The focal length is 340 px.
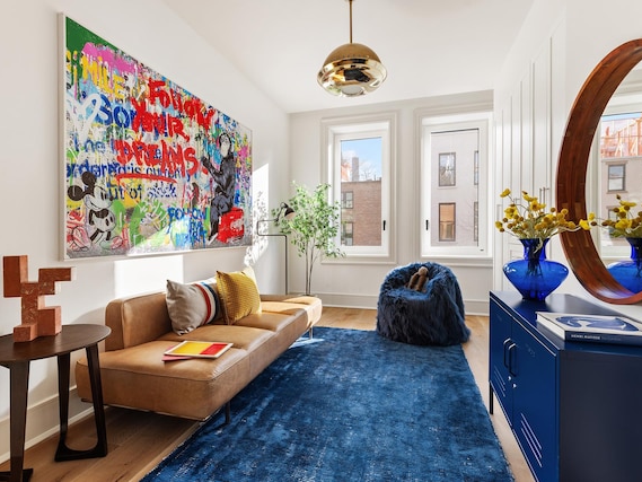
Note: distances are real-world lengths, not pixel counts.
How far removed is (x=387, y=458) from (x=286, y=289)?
3.33m

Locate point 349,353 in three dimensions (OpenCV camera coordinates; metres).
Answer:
(0.24, 0.96, 2.91)

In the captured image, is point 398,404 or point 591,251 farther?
point 398,404

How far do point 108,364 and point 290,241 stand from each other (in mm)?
3202

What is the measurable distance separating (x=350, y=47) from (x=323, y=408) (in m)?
2.42

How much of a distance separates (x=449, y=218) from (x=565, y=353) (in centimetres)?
375

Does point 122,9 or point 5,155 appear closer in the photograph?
point 5,155

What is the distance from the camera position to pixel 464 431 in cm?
177

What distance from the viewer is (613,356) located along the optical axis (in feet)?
3.08

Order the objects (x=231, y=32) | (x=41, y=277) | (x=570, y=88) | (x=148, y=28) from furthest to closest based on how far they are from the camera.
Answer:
(x=231, y=32) > (x=148, y=28) > (x=570, y=88) > (x=41, y=277)

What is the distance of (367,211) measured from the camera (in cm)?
481

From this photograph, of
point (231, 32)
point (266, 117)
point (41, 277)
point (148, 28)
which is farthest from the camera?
point (266, 117)

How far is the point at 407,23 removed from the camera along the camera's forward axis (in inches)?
111

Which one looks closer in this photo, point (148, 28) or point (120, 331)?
point (120, 331)

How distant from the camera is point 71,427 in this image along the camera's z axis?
1.86m

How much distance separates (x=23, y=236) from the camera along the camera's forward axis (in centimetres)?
165

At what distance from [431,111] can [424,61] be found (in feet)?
3.19

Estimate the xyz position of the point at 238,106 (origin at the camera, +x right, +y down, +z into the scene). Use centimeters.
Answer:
(-86, -140, 359)

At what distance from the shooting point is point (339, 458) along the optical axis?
1563 millimetres

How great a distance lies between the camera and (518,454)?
1598 mm

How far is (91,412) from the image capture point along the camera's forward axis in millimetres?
2001

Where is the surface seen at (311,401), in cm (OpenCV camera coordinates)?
(-6, 98, 210)

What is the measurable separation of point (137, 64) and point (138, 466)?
231cm
